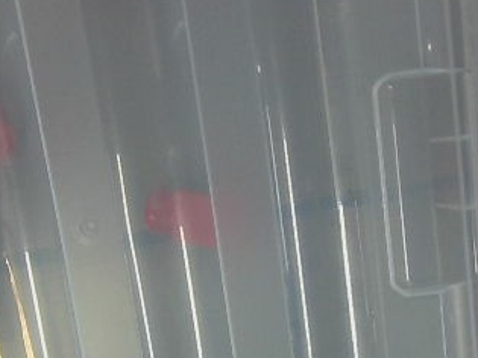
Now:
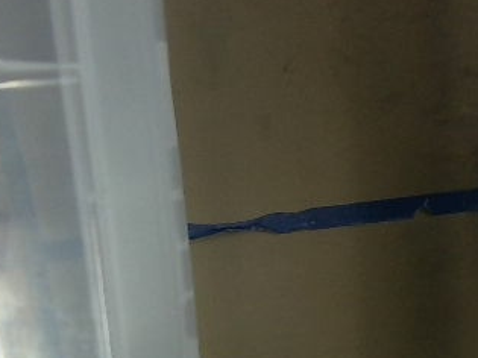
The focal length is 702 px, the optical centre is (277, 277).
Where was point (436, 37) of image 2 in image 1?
out of view
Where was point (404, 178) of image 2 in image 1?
out of view
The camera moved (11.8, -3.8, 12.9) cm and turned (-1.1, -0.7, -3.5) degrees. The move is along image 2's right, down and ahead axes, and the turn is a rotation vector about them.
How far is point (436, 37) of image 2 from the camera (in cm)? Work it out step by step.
Match in image 1: out of view, so can't triangulate
Estimated depth ≈ 30.1 cm
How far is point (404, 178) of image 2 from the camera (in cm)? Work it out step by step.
Match in image 1: out of view, so can't triangulate
Estimated depth ≈ 31.4 cm
